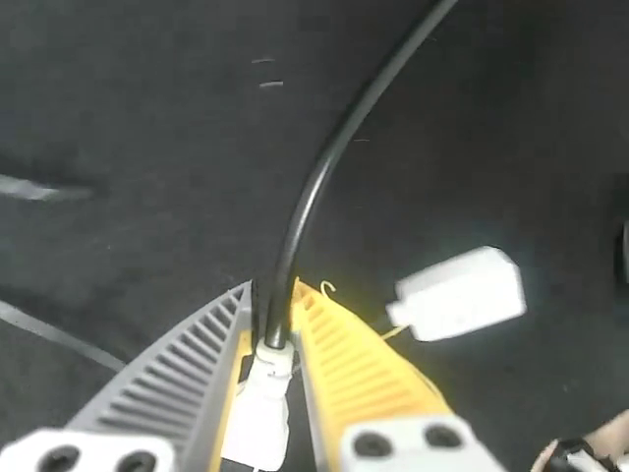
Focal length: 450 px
How long is the white outlet socket, as best you can tell in metres? roughly 0.066 m
What distance separates the white outlet socket from the camera in metres? roughly 0.214 m
